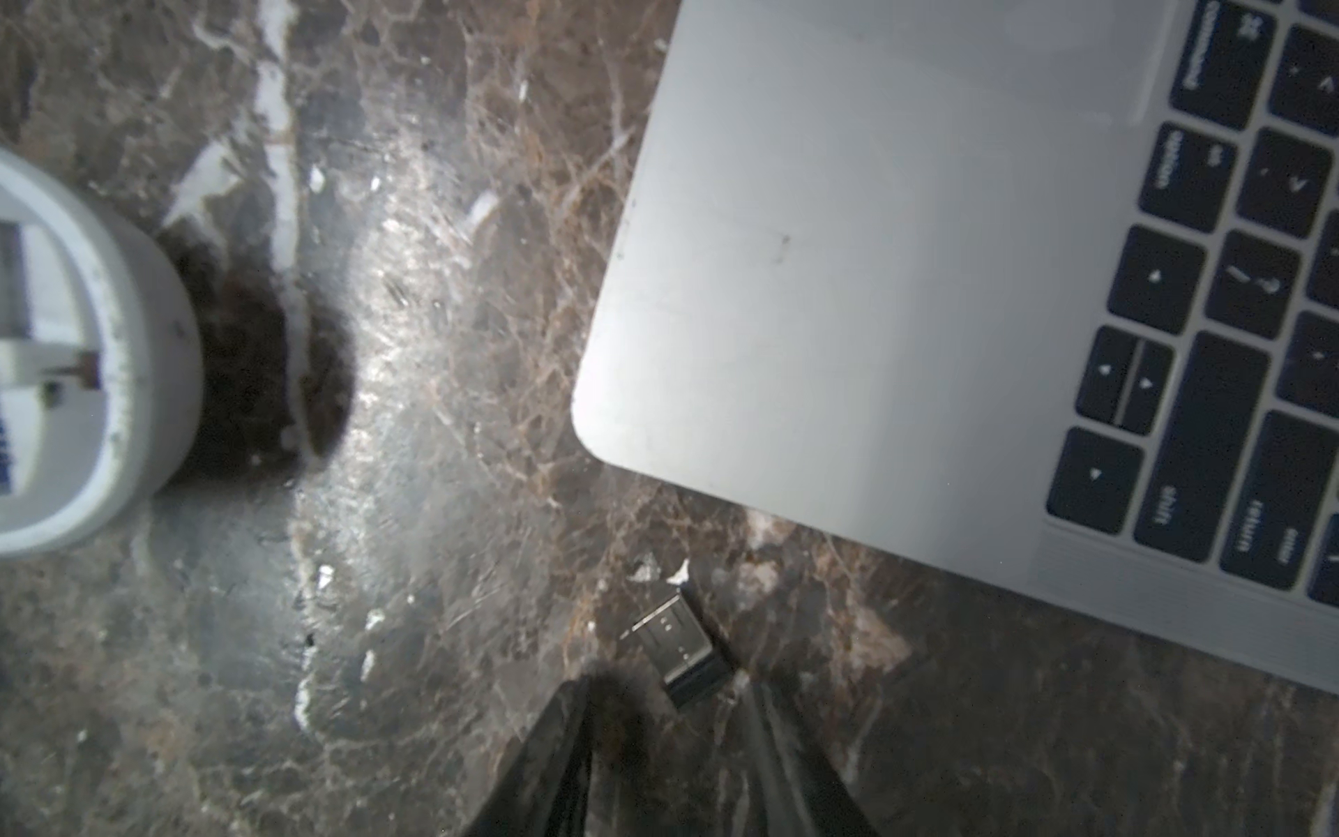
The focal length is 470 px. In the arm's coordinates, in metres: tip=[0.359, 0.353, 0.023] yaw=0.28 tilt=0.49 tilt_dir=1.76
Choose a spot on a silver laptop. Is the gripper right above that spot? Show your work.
Silver laptop: at (964, 326)
Going straight down, the gripper lands at: (665, 690)
Gap right in the image ≈ 0.058 m
Gap up in the image ≈ 0.070 m
Image right, in the arm's axes = (cos(yaw), sin(yaw)) = (cos(0.28), sin(0.28)) = (0.961, 0.276)
Image up, in the arm's axes = (-sin(yaw), cos(yaw)) = (-0.276, 0.961)
Move = gap right * image right + gap up * image up = 0.058 * (0.961, 0.276) + 0.070 * (-0.276, 0.961) = (0.036, 0.083) m
New position = tip + move = (0.359, 0.353) + (0.036, 0.083) = (0.395, 0.436) m
Length of the move = sqrt(0.036^2 + 0.083^2) = 0.090 m
Lined up (within 0.02 m)? 0.090 >= 0.02, so no
